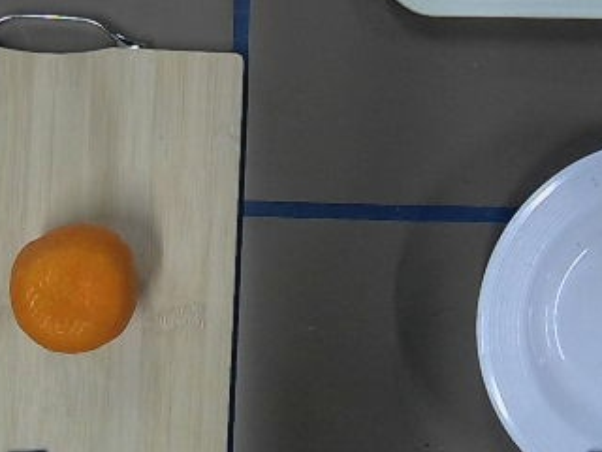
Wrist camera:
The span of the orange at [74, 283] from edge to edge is 7 cm.
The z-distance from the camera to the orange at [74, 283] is 47 cm.
